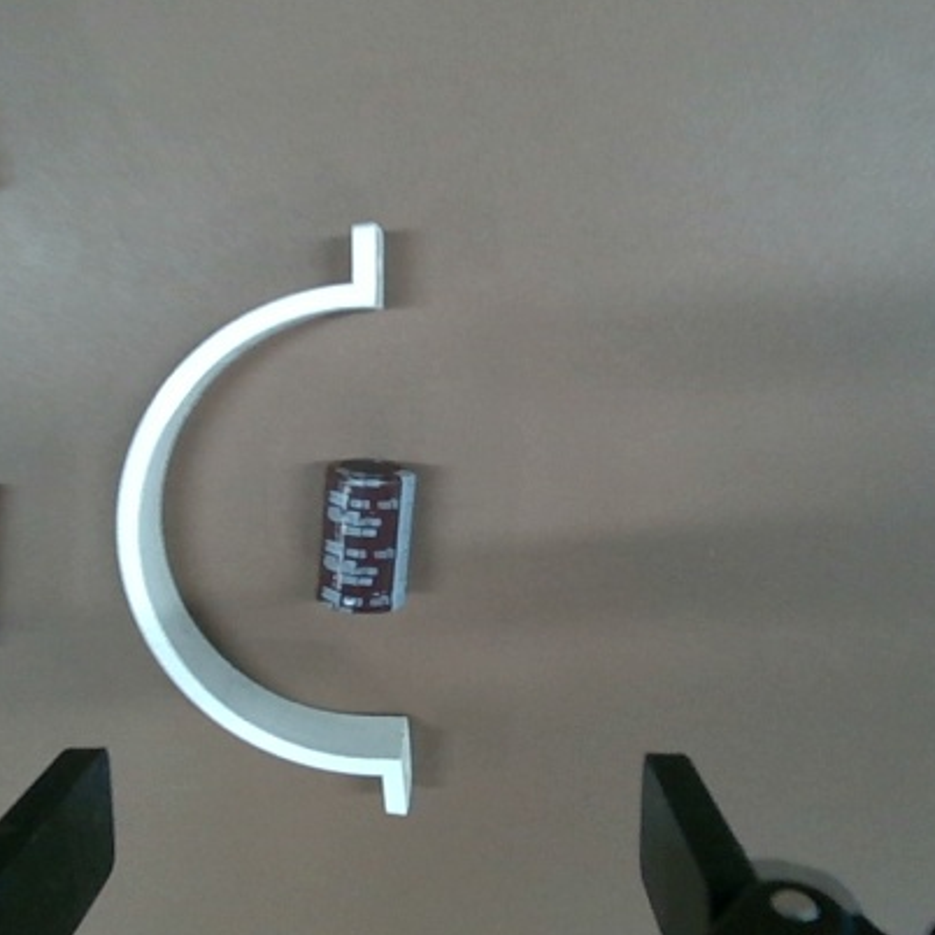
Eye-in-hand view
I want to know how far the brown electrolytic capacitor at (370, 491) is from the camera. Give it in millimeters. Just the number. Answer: 285
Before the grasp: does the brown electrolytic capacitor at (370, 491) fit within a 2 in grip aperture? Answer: yes
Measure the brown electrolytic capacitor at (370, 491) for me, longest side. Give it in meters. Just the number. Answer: 0.049
